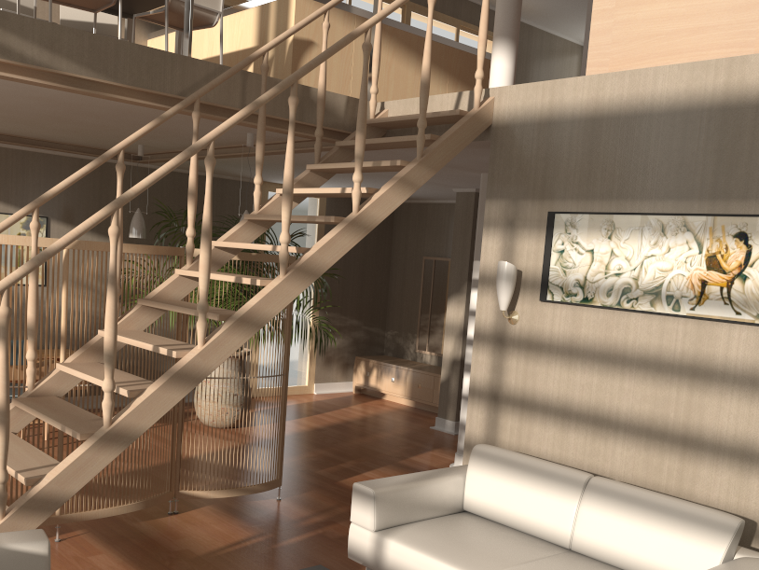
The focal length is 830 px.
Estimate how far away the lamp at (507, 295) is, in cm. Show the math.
Edge pixels: (506, 261), (508, 322)
Real span ≈ 34.8 cm
Apparent span = √((508 − 506)² + (322 − 261)²) = 61 px
Depth = focal length × real span / apparent span = 830 × 34.8 / 61 = 473.5 cm
